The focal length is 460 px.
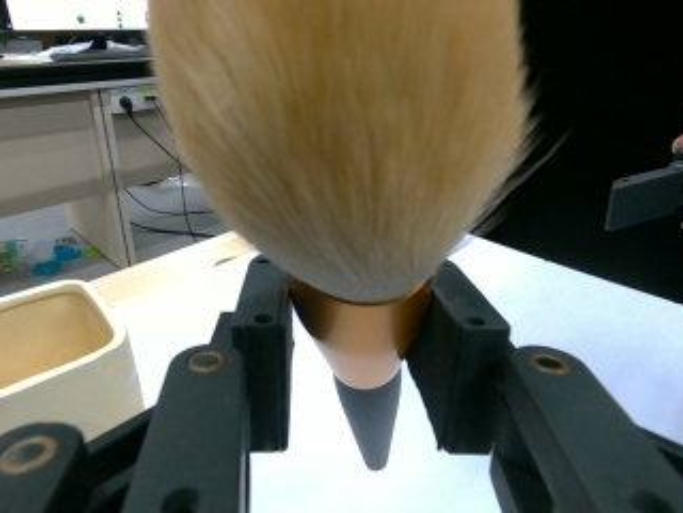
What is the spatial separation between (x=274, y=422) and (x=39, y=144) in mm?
1687

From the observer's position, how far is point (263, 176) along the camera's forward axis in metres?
0.060

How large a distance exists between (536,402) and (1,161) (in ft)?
5.633

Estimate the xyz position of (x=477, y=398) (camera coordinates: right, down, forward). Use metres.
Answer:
(0.023, 0.024, 0.080)

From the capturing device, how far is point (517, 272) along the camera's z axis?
0.525 metres

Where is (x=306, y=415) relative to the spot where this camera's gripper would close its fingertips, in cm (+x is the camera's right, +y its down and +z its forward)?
(-2.7, 10.5, 21.1)

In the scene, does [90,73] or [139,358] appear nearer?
[139,358]

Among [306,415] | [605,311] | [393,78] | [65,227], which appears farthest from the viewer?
[65,227]

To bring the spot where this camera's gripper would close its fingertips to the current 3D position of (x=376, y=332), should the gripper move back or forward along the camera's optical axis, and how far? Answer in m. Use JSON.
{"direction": "back", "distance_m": 0.027}

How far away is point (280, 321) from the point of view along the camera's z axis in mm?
79

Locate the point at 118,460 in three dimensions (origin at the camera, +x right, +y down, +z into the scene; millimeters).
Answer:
(-31, 29, 63)

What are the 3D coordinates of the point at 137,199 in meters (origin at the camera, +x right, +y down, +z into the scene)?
(-1.030, -0.286, 2.271)

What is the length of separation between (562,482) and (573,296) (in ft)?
1.574

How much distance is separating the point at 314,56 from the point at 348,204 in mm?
19

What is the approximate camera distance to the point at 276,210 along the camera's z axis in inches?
2.49

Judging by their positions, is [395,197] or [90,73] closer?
[395,197]

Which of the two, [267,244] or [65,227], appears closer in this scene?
[267,244]

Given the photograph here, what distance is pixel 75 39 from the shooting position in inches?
67.14

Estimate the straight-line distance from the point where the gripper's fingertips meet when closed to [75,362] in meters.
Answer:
0.155

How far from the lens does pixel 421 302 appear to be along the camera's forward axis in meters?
0.088

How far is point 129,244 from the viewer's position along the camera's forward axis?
1740 mm

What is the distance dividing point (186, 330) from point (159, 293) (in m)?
0.073

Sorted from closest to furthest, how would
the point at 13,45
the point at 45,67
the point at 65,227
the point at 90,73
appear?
the point at 45,67 < the point at 90,73 < the point at 13,45 < the point at 65,227

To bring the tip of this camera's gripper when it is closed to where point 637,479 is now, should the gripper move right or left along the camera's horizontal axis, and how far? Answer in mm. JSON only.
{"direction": "right", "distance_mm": 28}

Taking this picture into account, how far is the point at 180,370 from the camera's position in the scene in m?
0.067

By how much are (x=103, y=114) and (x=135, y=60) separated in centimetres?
22.8

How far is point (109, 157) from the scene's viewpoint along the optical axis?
1561 millimetres
